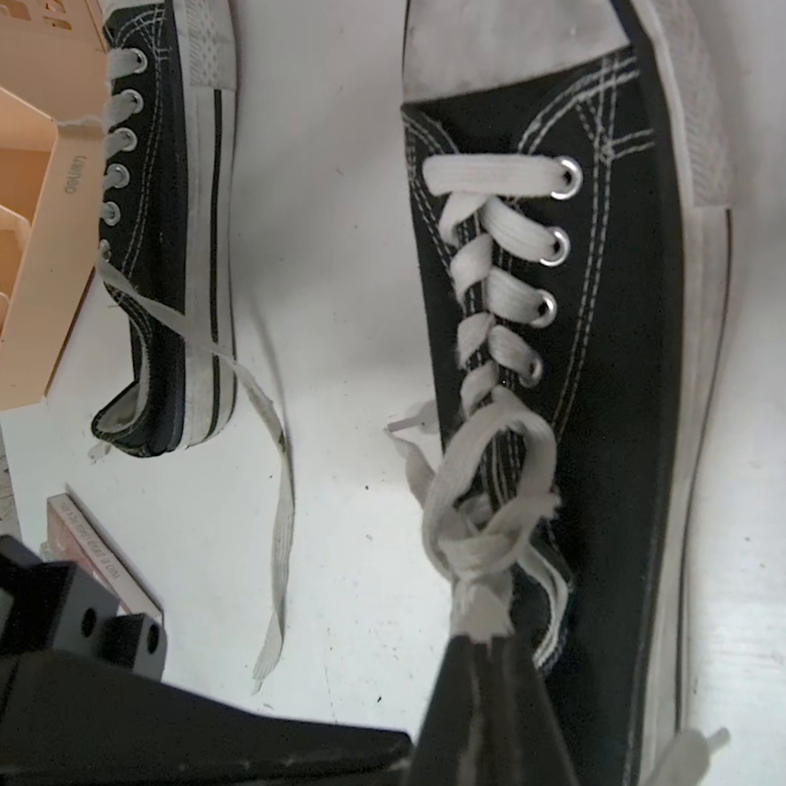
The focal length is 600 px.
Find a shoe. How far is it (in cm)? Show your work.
Location: (567, 151)
Edges: (429, 340), (719, 336)
Apparent span = sqrt((719 - 429)**2 + (340 - 336)**2) = 290 px
Physical span ~ 7.8 cm
Depth = focal length * physical span / apparent span = 600 * 7.8 / 290 = 16.1 cm
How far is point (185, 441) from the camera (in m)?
0.314
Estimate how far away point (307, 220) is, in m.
0.264
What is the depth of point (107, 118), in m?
0.267
